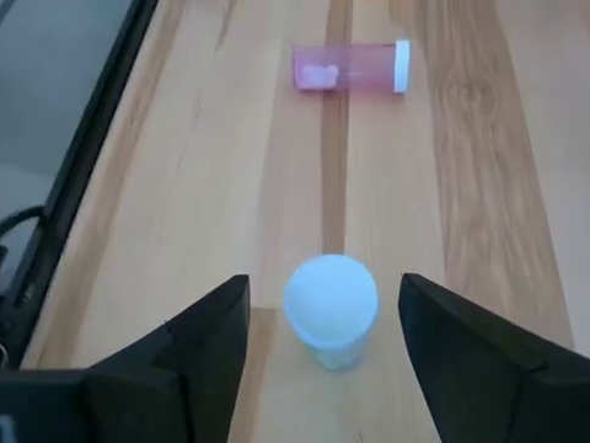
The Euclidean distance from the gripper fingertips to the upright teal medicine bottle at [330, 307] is 0.008 meters.
